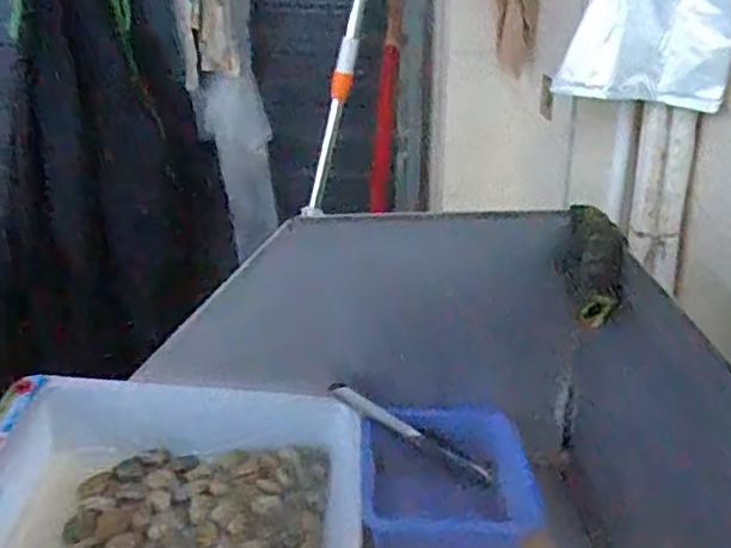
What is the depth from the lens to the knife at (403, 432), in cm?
79.6
